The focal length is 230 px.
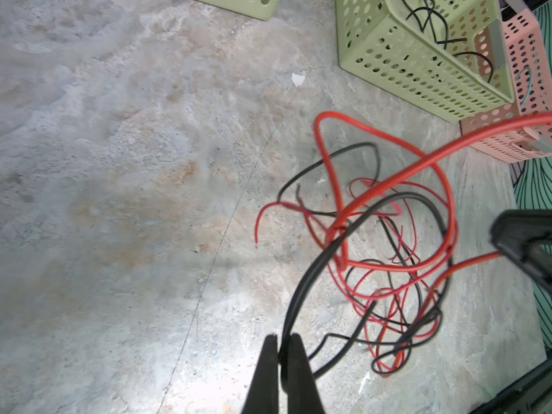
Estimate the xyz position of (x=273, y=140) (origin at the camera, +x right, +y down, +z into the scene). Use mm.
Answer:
(-3, -62, 239)

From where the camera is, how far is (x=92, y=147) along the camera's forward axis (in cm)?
17.0

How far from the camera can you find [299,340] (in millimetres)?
88

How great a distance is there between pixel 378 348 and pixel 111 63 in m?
0.356

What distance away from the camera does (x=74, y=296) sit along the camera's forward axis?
0.493 ft

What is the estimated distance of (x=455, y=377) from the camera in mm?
305

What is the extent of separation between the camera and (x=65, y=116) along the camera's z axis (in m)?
0.166

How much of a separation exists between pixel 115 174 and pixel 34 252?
0.210 feet

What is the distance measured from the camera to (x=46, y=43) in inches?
6.65

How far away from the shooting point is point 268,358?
78 mm

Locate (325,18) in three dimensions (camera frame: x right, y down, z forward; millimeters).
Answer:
(66, -230, 309)

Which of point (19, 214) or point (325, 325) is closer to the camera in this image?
point (19, 214)

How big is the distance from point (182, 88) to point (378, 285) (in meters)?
0.281

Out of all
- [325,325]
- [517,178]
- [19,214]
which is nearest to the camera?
[19,214]

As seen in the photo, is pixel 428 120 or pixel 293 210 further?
pixel 428 120

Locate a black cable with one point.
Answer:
(314, 265)

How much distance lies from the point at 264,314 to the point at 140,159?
15.5 cm

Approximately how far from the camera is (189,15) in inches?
8.73
